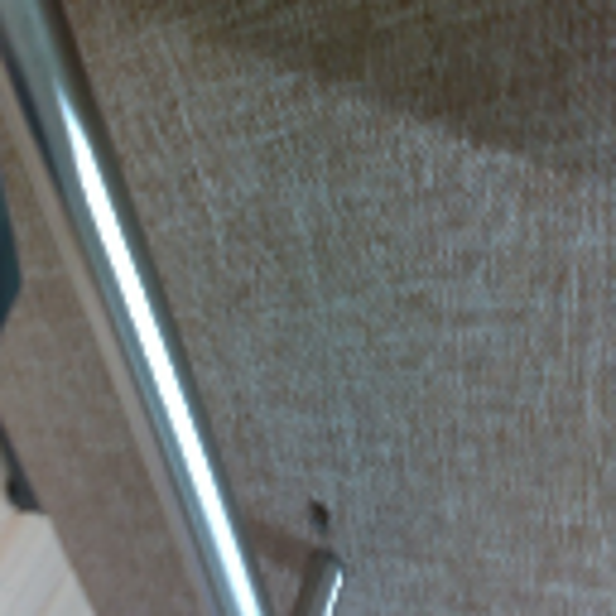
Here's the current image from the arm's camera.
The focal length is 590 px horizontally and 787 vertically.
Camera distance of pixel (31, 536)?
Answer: 17.5 in.
